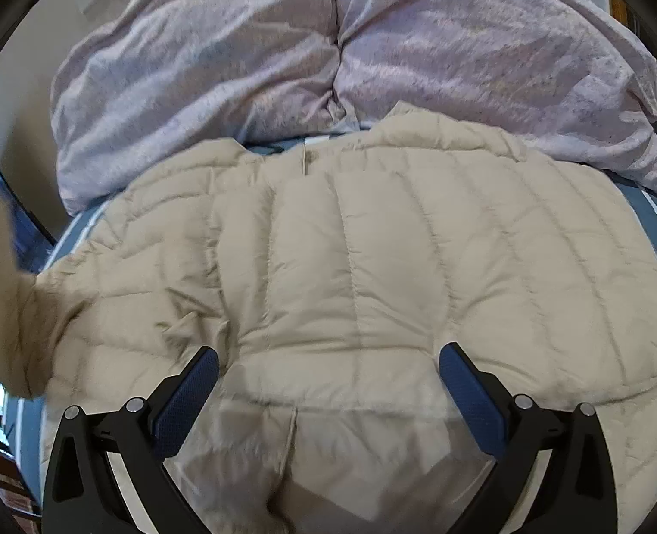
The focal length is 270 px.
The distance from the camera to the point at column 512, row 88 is 18.0 centimetres.
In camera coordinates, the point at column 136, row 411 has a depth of 5.7 centimetres.
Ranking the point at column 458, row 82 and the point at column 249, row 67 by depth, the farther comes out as the point at column 249, row 67.
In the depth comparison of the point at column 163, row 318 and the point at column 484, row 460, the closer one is the point at column 484, row 460.
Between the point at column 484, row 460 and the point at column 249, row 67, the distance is 39.1 centimetres.
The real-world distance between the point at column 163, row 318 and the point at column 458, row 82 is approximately 33.2 centimetres.
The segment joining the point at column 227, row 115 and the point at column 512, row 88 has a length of 32.2 centimetres.
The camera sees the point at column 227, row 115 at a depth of 26.2 centimetres.
